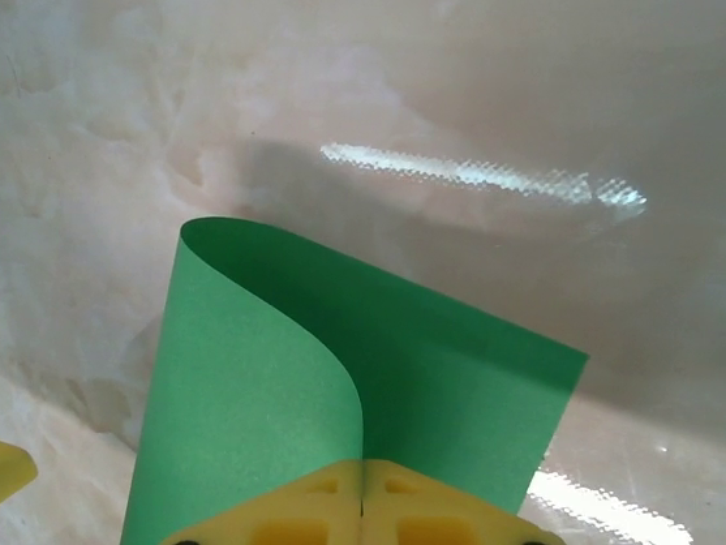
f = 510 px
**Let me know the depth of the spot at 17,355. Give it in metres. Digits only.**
0.217

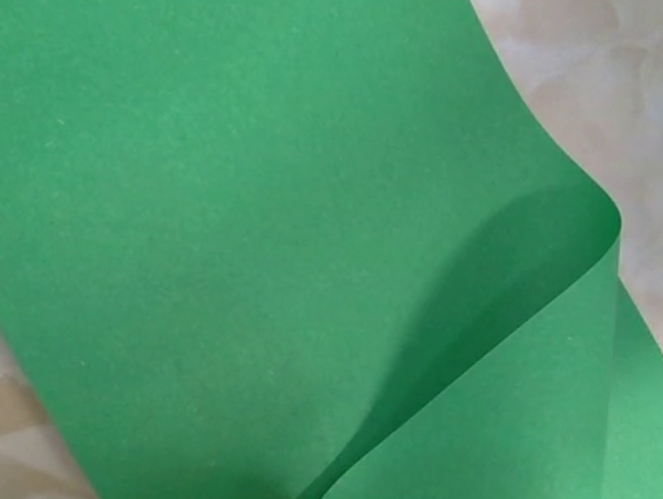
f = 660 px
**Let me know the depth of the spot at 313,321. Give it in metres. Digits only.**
0.099

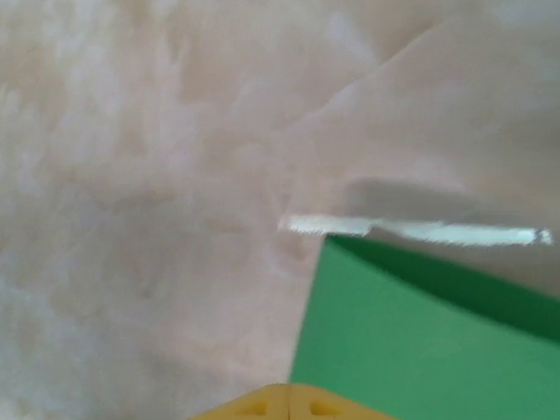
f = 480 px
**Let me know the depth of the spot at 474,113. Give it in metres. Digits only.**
0.140

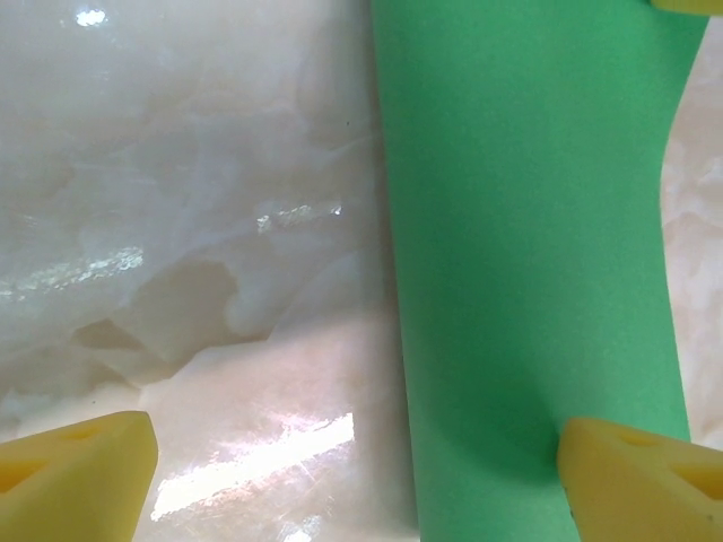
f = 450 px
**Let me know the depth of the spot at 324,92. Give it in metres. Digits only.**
0.116

